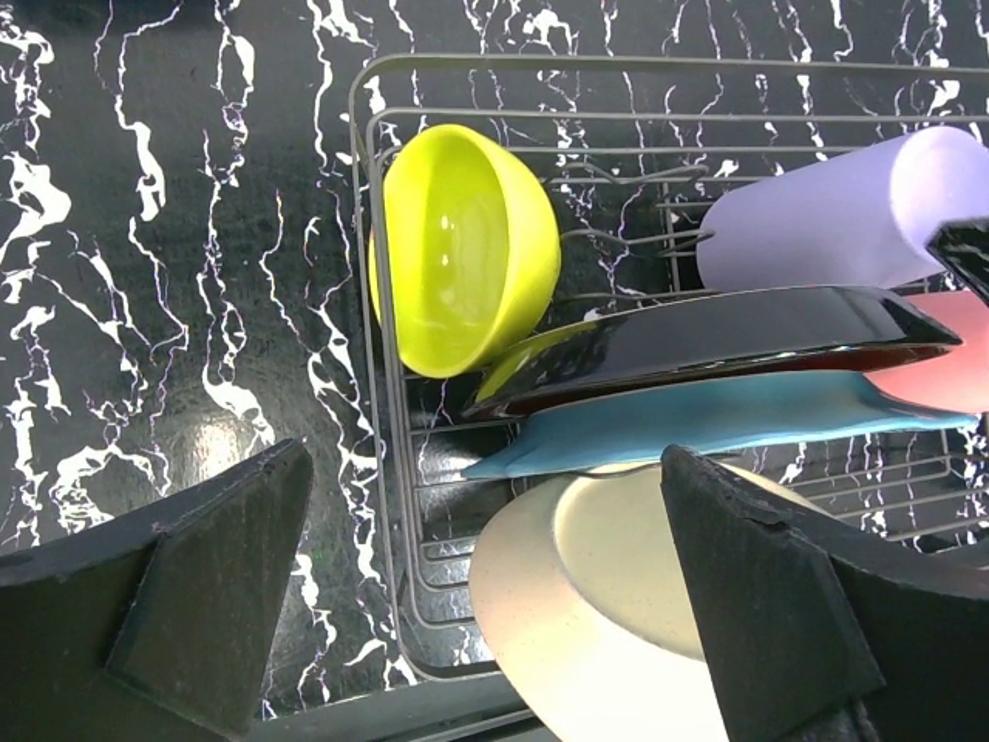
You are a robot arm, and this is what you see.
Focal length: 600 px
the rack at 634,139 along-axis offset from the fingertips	28.6 cm
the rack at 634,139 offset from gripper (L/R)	right 8.9 cm
